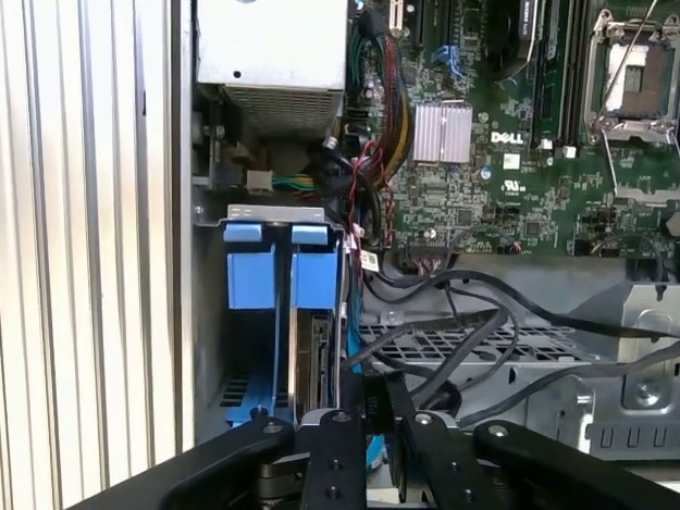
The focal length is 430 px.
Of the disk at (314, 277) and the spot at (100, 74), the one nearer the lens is the disk at (314, 277).
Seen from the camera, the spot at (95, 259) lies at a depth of 33.5 cm.
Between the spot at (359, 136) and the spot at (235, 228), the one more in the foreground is the spot at (235, 228).
